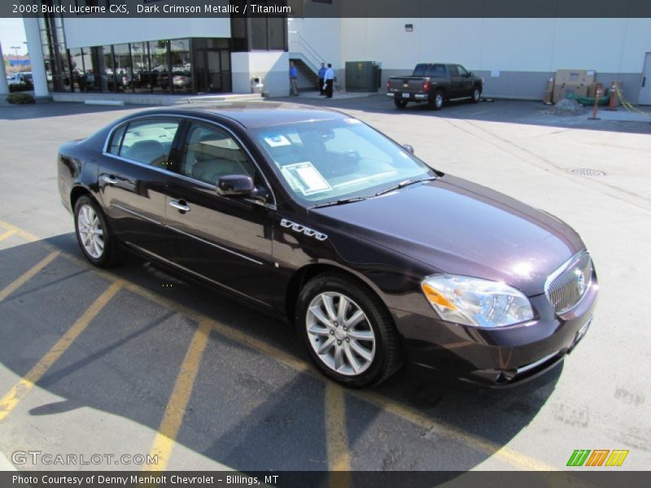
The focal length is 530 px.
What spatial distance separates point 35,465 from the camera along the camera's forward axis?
274 cm

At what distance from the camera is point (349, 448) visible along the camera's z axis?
286cm

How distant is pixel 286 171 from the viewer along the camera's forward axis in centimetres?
372

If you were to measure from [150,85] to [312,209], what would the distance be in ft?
91.6

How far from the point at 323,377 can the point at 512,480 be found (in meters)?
1.30

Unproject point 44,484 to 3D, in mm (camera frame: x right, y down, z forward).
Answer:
(-1384, 1183, 2625)

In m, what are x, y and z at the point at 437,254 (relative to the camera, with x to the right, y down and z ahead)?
(0.63, 0.06, 3.02)

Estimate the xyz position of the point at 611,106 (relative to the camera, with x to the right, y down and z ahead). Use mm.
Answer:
(11488, -5540, 21422)

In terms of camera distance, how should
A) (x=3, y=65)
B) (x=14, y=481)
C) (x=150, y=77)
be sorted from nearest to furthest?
(x=14, y=481)
(x=150, y=77)
(x=3, y=65)

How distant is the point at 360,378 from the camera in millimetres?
3271

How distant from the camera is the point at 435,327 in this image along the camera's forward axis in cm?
288

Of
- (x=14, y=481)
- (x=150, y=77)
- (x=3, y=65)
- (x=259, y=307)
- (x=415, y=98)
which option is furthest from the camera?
(x=3, y=65)

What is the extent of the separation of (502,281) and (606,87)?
2447 centimetres

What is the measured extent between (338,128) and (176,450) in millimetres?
2760

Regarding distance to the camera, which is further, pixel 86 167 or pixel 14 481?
pixel 86 167

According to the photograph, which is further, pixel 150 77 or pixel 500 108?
pixel 150 77

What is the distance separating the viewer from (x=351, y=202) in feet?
11.8

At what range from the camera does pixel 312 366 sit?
3.62 meters

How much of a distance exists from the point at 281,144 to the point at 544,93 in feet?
78.3

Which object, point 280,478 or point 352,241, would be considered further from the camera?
point 352,241

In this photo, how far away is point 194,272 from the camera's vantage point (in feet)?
13.9

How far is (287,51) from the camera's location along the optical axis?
28.7 metres

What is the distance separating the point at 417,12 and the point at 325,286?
28.4m
